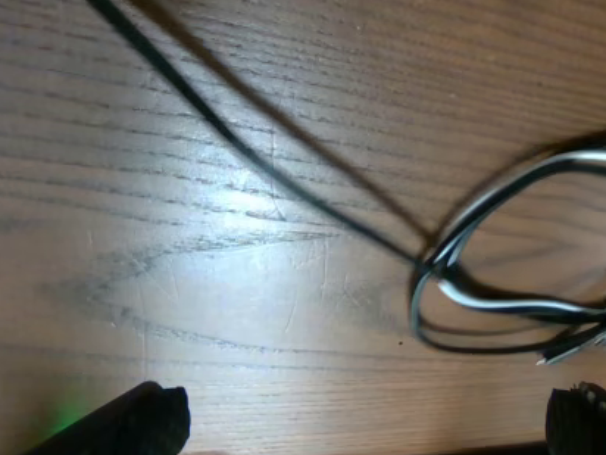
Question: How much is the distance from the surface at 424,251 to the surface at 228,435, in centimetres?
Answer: Just about 15.7 centimetres.

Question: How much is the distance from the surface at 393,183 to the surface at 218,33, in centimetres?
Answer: Just about 7.8 centimetres.

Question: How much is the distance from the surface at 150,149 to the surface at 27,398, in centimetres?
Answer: Just about 14.1 centimetres.

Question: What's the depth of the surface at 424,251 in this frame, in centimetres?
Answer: Depth: 20.1 centimetres.

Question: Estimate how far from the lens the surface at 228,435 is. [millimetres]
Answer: Looks like 271 millimetres.

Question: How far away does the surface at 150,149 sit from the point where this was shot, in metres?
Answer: It's roughly 0.157 metres from the lens.

